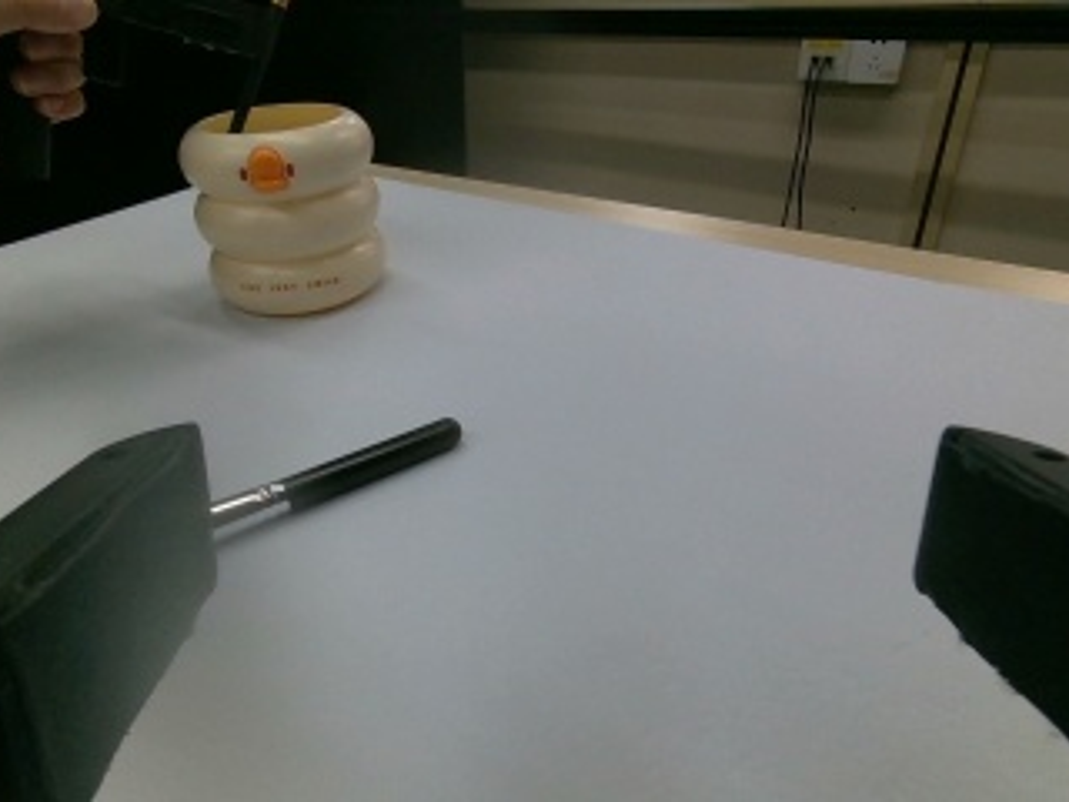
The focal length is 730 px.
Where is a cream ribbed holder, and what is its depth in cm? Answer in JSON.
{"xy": [278, 175], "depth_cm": 35.6}
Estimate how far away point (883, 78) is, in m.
1.269
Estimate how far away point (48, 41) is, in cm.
32.8
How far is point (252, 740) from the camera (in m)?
0.189
